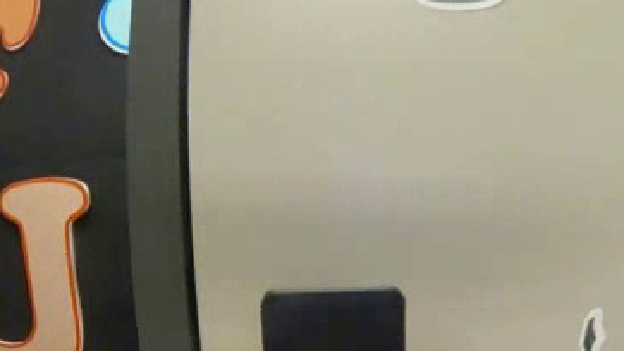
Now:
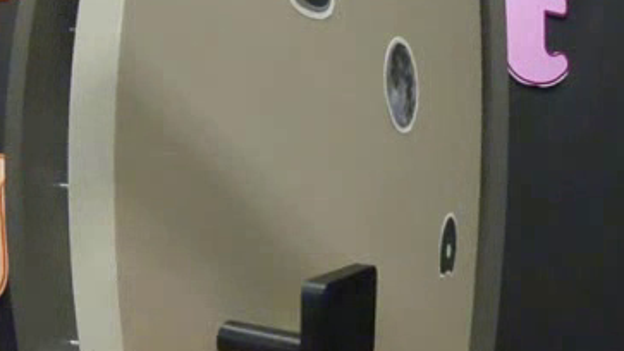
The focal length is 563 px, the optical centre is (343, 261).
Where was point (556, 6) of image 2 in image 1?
out of view
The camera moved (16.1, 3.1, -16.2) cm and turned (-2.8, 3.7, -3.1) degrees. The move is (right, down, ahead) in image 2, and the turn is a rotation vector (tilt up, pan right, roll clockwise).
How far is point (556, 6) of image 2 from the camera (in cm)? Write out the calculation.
Same point in image 1: out of view, so can't triangulate
Estimated depth ≈ 91.7 cm
